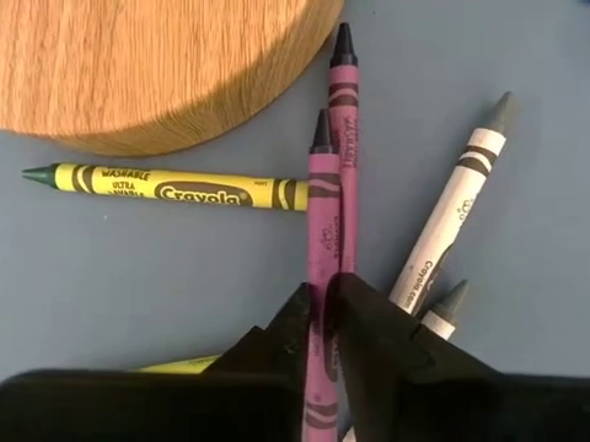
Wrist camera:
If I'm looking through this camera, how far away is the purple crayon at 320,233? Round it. Approximately 10cm.
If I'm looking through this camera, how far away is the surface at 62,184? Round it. Approximately 12cm.
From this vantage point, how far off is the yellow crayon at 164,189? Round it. Approximately 11cm.
